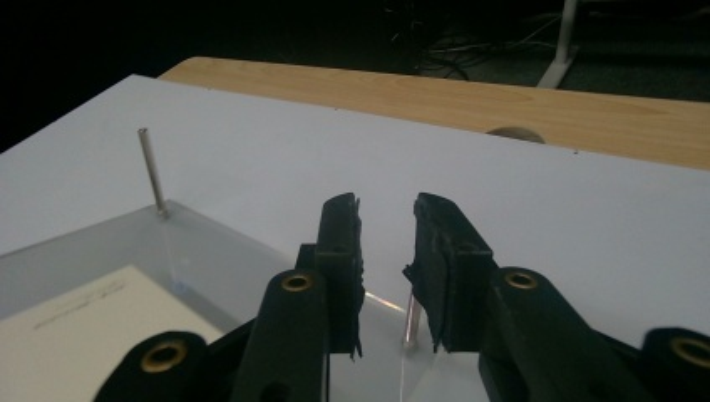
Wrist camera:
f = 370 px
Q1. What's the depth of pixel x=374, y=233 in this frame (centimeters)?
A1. roughly 23 centimeters

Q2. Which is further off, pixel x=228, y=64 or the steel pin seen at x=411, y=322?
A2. pixel x=228, y=64

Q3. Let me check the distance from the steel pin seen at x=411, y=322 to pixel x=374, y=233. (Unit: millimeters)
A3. roughly 67 millimeters

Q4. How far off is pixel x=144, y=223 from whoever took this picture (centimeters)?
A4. roughly 29 centimeters

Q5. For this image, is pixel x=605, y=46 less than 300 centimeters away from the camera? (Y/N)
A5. Y

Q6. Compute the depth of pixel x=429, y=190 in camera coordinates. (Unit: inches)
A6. roughly 10 inches

